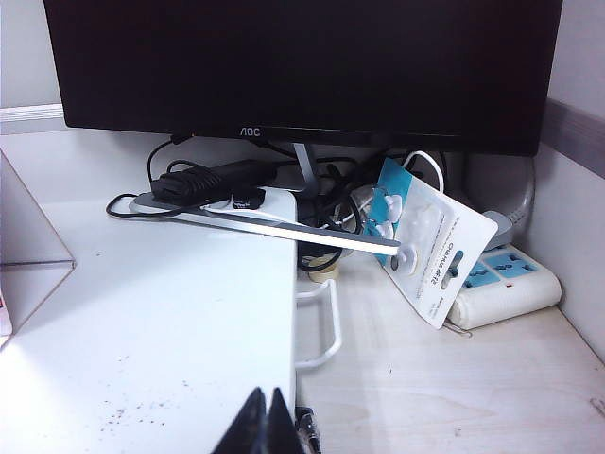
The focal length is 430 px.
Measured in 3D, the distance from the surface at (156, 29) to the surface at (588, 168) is 43.0 cm.
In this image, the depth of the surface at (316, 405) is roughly 30.3 cm.
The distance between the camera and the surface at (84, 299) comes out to 35.3 cm.
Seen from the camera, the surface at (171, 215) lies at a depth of 47.5 cm.
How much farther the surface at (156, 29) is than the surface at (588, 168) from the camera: 11.8 cm.
